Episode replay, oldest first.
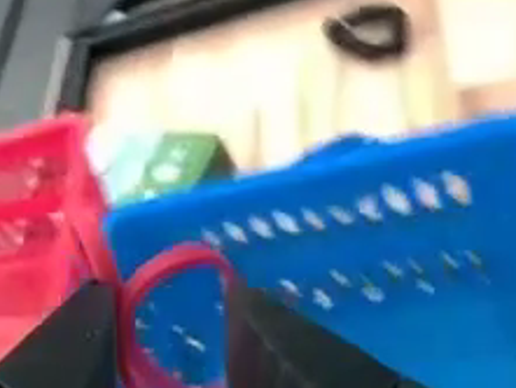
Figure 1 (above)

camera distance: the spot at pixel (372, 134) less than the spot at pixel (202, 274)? No
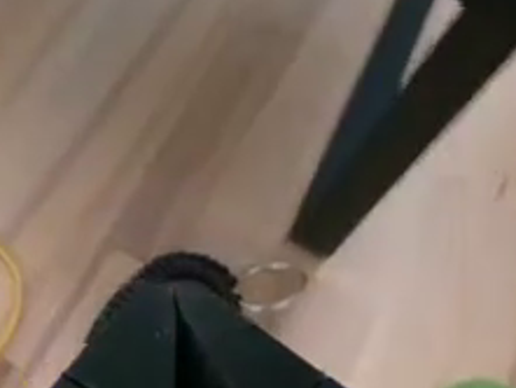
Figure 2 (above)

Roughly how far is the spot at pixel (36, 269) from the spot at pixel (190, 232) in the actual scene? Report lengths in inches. 2.2
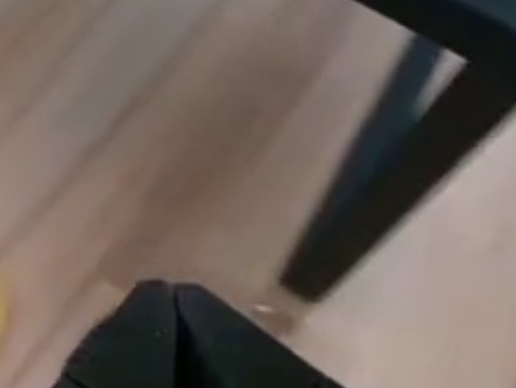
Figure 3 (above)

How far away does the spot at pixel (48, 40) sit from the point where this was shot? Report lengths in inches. 11.5
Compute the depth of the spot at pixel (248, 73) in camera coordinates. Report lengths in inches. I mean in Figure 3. 12.3
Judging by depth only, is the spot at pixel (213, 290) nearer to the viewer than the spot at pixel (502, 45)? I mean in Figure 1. Yes
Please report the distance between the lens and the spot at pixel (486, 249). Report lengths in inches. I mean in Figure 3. 11.7
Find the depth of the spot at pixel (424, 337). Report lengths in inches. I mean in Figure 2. 10.5
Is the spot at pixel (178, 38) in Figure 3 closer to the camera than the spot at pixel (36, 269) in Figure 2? No
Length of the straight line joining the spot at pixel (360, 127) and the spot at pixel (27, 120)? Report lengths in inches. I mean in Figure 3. 5.1
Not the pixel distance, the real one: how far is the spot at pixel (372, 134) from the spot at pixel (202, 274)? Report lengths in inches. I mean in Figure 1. 10.1
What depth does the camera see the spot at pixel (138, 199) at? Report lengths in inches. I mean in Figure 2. 10.4
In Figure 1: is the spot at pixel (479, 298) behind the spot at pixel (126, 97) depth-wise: No
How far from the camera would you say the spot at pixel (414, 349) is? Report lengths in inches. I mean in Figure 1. 8.5
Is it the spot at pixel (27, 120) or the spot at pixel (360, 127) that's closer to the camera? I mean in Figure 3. spot at pixel (27, 120)
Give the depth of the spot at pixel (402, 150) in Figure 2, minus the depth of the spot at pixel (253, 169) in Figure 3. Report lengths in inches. -3.2
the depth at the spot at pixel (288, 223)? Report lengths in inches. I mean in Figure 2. 10.8
